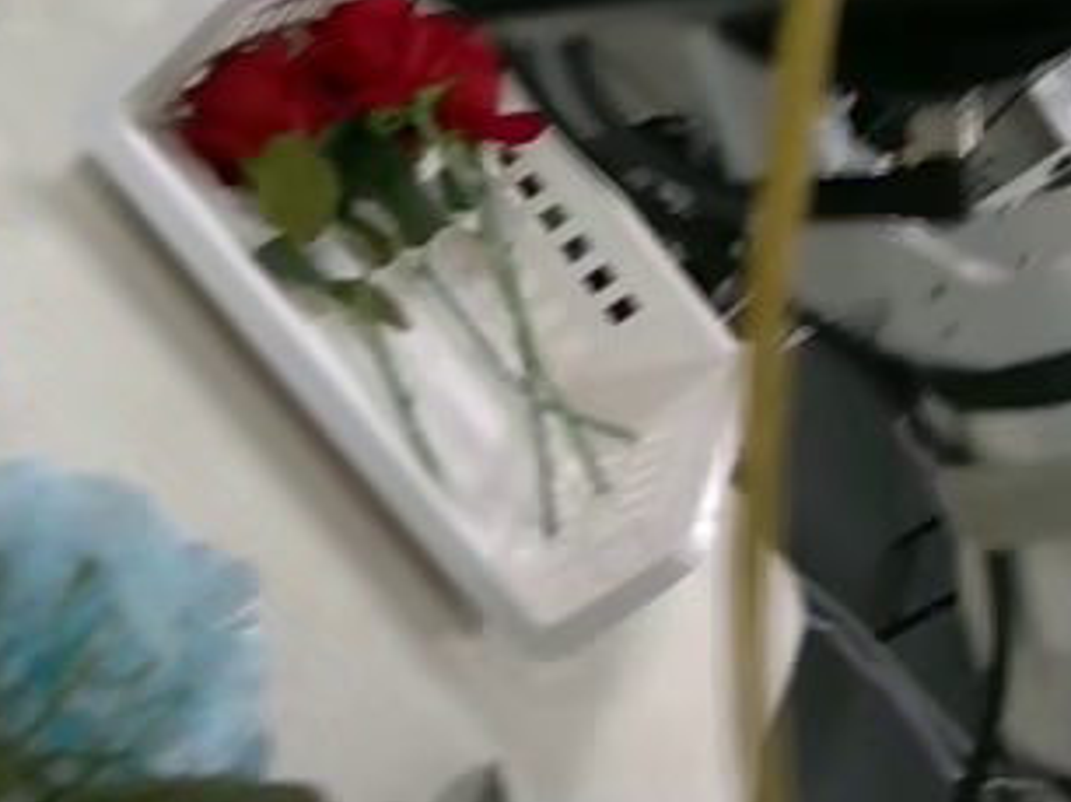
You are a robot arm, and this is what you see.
Q1. which direction does the red flower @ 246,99 need to be dragged to reach the white slotted plastic basket @ 607,309, right or left?
A1. right

Q2. Considering only the image's vertical axis, to reach the red flower, which way does the white slotted plastic basket @ 607,309 need to move?
A2. up

Q3. Does the red flower have a width below 2.2 centimeters?
A3. no

